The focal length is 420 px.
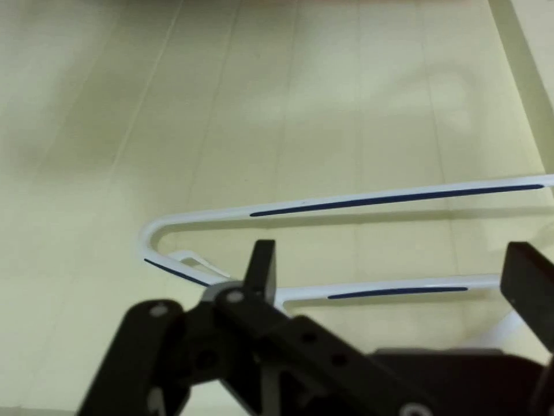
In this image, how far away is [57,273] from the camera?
38.8 centimetres

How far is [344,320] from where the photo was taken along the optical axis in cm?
33.2

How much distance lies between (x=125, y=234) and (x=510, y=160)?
14.74 inches

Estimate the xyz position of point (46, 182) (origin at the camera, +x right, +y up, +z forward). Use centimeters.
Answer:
(-23.4, 2.6, 45.2)

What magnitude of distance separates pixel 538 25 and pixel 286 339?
20.06 inches

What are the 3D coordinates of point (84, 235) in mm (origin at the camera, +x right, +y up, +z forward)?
(-178, -26, 408)

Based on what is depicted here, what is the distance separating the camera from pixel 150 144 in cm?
46.6

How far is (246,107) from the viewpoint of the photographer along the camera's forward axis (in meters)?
0.483

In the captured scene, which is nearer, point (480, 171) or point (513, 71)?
point (480, 171)

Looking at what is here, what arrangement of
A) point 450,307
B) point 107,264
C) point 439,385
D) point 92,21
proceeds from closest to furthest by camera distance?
point 439,385, point 450,307, point 107,264, point 92,21

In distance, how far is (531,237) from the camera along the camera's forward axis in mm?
350

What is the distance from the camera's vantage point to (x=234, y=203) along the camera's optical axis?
40.8cm

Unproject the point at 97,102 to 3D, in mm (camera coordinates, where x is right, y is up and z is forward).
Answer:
(-210, 124, 516)

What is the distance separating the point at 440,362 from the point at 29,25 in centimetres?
72.4

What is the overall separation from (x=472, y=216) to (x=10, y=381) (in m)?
0.398

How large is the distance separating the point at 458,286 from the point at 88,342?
0.982ft

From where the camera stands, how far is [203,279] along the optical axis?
36.4 cm

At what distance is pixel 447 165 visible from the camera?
1.329ft

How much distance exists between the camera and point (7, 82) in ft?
1.825

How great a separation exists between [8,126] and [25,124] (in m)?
0.019

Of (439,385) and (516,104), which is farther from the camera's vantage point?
(516,104)

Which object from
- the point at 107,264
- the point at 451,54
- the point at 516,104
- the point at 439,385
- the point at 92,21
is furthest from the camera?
the point at 92,21
